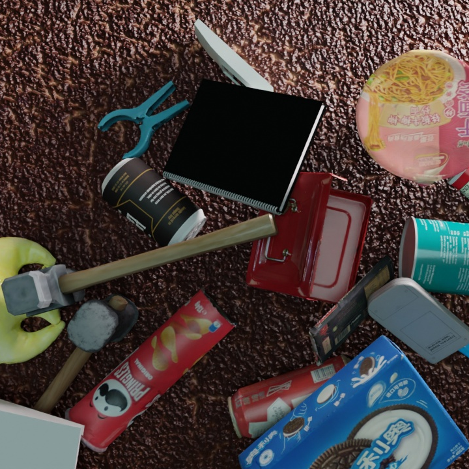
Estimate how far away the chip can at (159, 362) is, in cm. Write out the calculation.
Edge pixels: (81, 440), (218, 309)
Physical size across the line of sight ≈ 24.6 cm
Apparent size = √((218 − 81)² + (440 − 309)²) = 190 px
Focal length ≈ 600 px
Depth = focal length × physical size ÷ apparent size = 600 × 24.6 ÷ 190 = 77.7 cm
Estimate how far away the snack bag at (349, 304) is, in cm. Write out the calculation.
Edge pixels: (392, 267), (312, 348)
Physical size across the line of sight ≈ 14.8 cm
Apparent size = √((392 − 312)² + (348 − 267)²) = 114 px
Depth = focal length × physical size ÷ apparent size = 600 × 14.8 ÷ 114 = 77.9 cm
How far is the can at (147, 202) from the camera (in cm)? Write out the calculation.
Edge pixels: (111, 169), (195, 236)
Physical size across the line of sight ≈ 14.3 cm
Apparent size = √((195 − 111)² + (236 − 169)²) = 107 px
Depth = focal length × physical size ÷ apparent size = 600 × 14.3 ÷ 107 = 80.2 cm
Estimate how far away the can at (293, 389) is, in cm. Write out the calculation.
Edge pixels: (241, 437), (343, 355)
Physical size across the line of sight ≈ 17.3 cm
Apparent size = √((343 − 241)² + (437 − 355)²) = 131 px
Depth = focal length × physical size ÷ apparent size = 600 × 17.3 ÷ 131 = 79.2 cm
